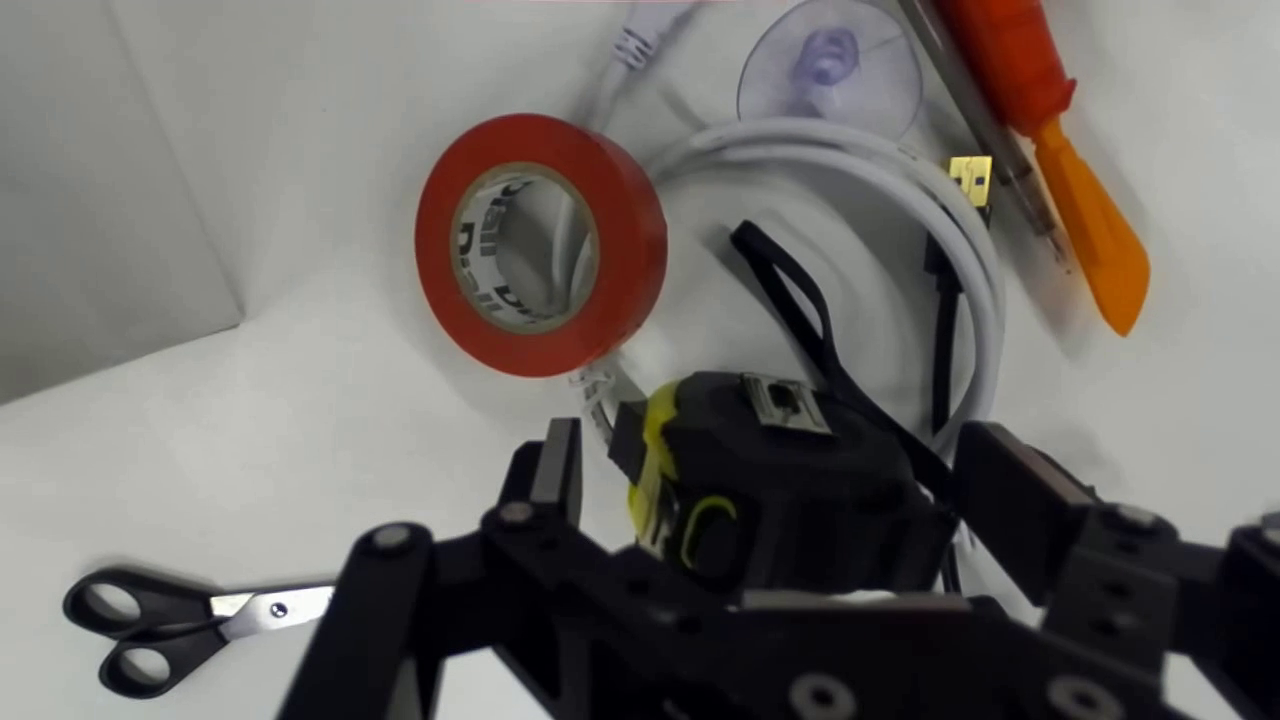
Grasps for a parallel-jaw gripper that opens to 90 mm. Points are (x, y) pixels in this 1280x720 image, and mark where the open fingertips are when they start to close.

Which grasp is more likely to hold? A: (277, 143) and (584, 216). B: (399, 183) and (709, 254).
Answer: B

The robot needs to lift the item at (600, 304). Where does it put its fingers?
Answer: [[524, 386], [595, 92]]

